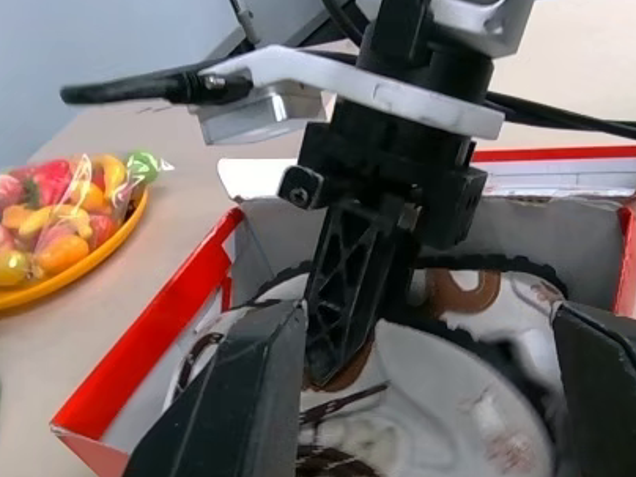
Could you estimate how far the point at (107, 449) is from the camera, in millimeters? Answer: 243 millimeters from the camera.
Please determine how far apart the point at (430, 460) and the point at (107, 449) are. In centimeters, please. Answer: I'd say 12.6 centimeters.
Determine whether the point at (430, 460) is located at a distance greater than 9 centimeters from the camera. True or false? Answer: True
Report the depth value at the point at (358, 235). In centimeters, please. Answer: Looks like 21.3 centimeters.
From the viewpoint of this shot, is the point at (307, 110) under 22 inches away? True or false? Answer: True
